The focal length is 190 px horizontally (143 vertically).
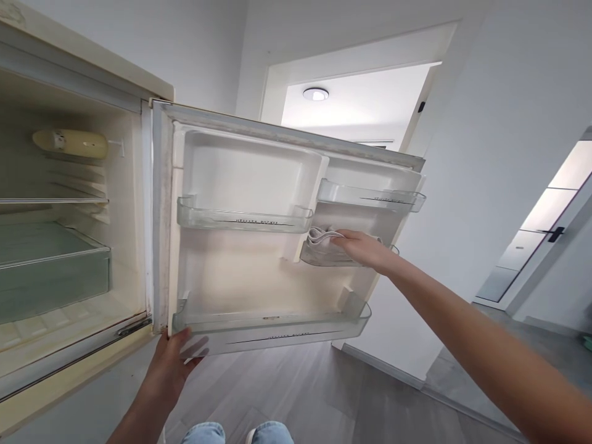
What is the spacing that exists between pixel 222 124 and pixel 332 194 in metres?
0.215

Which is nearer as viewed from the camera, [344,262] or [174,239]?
[174,239]

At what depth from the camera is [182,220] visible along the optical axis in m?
0.242

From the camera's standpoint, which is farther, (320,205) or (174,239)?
(320,205)

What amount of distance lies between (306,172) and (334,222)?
0.476 feet

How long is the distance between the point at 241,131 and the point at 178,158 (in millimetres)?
115

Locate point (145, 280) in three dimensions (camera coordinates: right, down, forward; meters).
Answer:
(-0.332, 0.170, 0.388)

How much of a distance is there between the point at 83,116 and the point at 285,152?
15.52 inches

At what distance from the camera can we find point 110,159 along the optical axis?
326 millimetres

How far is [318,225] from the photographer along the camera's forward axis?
403 millimetres

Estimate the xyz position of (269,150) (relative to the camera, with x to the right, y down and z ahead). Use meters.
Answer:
(-0.047, -0.161, 0.322)

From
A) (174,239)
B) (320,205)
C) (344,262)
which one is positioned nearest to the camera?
(174,239)

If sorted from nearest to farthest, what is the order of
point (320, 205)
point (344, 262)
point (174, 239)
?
point (174, 239) → point (344, 262) → point (320, 205)

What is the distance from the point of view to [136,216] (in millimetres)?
333

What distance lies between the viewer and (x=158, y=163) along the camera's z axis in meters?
0.265

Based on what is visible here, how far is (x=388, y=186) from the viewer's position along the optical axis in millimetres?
432

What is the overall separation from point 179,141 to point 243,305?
44.5cm

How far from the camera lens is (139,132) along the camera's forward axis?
0.937 ft

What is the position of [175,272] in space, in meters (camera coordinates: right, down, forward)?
(-0.194, 0.107, 0.288)

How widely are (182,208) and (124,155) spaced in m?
0.210

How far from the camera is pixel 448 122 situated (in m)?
0.761

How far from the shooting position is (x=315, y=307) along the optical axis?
50.7cm
